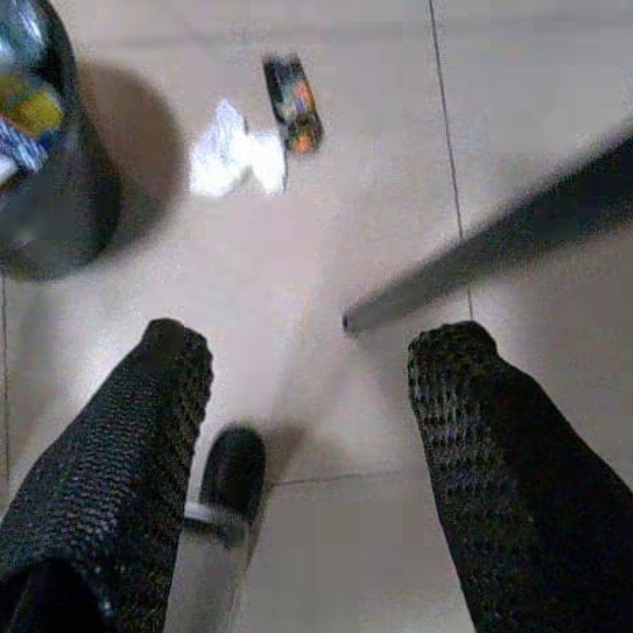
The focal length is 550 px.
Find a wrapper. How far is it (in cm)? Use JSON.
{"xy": [295, 104], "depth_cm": 63.3}
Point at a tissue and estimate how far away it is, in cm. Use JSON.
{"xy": [233, 156], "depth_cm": 63.4}
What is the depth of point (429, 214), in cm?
63.2
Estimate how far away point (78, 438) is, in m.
0.07
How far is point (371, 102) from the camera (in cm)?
64.6
